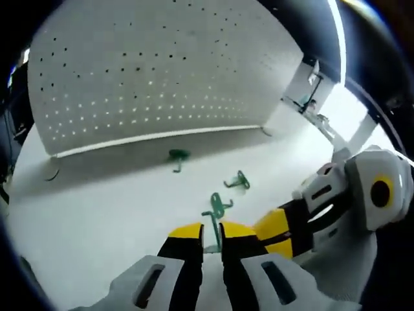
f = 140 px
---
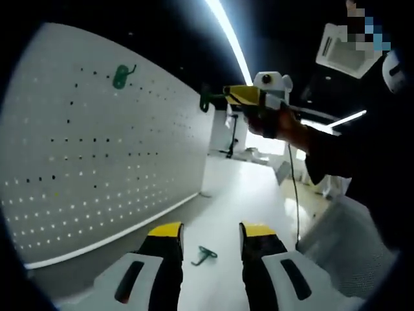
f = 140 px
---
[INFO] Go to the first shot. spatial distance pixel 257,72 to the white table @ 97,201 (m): 0.441
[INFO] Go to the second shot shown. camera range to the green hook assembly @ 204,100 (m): 0.177
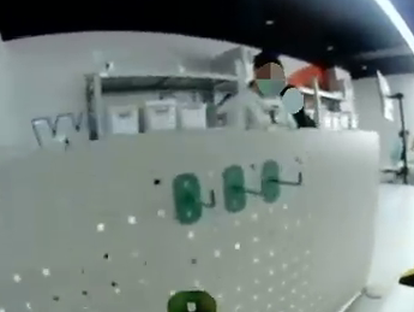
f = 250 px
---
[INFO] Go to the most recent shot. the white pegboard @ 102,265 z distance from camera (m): 0.175
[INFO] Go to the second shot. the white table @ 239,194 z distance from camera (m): 0.625
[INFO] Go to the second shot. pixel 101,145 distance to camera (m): 0.171
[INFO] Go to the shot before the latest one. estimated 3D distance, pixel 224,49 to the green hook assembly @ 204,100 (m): 2.834
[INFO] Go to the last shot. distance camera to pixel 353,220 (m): 0.401
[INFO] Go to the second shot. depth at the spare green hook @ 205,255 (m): 0.230
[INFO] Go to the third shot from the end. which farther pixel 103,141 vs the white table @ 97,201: pixel 103,141
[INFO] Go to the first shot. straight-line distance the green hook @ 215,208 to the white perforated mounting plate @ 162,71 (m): 0.244
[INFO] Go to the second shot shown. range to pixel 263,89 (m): 0.240
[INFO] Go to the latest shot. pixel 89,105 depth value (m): 2.372
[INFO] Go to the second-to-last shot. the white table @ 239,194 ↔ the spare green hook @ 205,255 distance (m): 0.423
